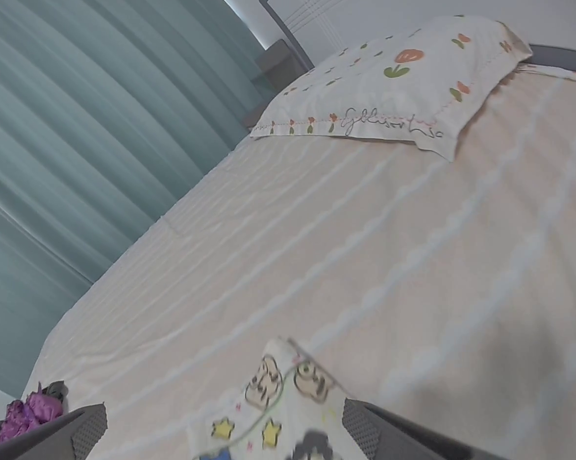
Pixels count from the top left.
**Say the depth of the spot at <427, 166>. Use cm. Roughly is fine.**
32 centimeters

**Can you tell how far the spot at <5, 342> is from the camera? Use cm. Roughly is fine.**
96 centimeters

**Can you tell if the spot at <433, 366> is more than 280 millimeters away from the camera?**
Nope

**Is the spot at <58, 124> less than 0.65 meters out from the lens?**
Nope

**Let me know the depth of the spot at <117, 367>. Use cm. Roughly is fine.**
35 centimeters

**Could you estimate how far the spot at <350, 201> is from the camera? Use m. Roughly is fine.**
0.35 meters

